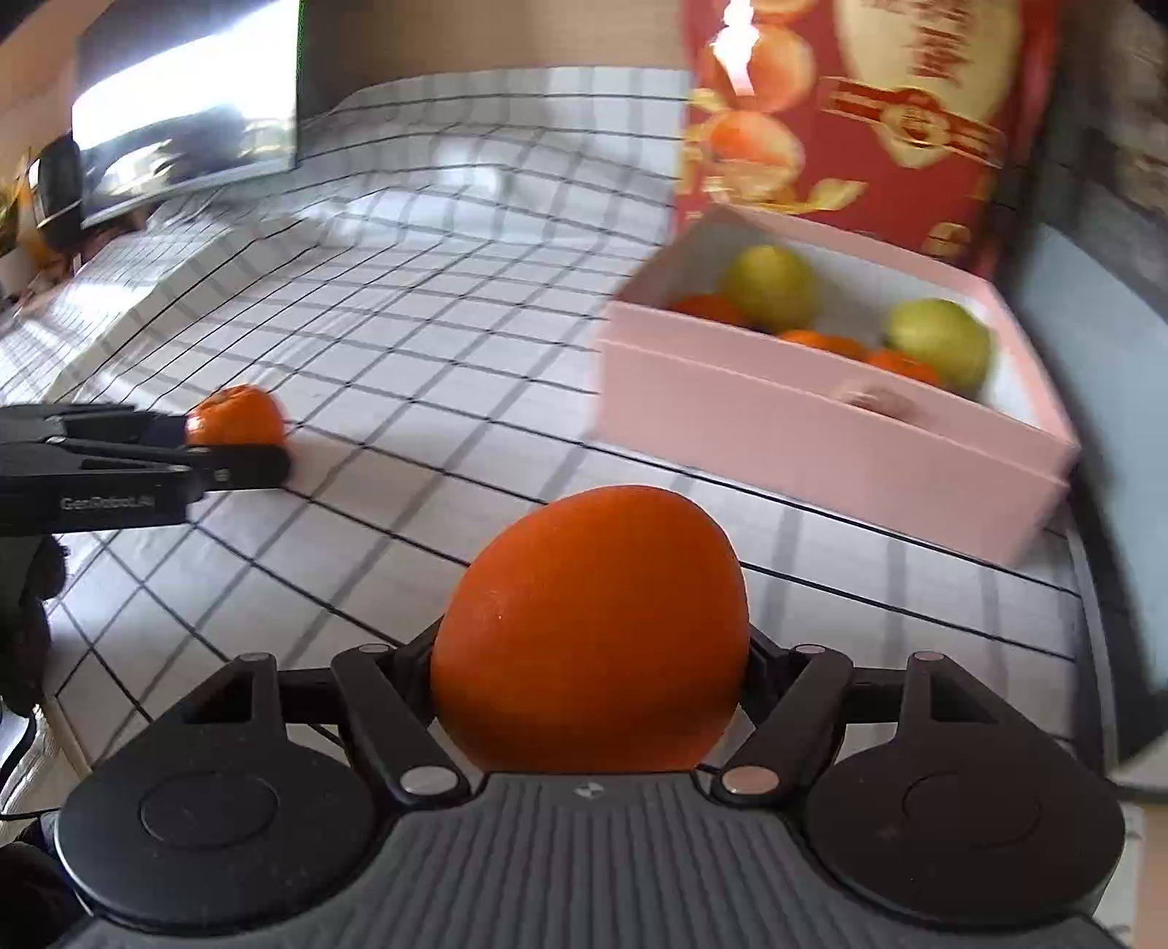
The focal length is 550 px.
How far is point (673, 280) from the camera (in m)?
0.274
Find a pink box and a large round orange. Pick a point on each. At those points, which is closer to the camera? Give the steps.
Pink box: at (825, 430), depth ≈ 19.2 cm
Large round orange: at (593, 640), depth ≈ 9.0 cm
Comparison: 9.0 < 19.2
Closer: large round orange
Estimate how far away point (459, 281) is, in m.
0.386
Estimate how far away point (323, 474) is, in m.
0.229
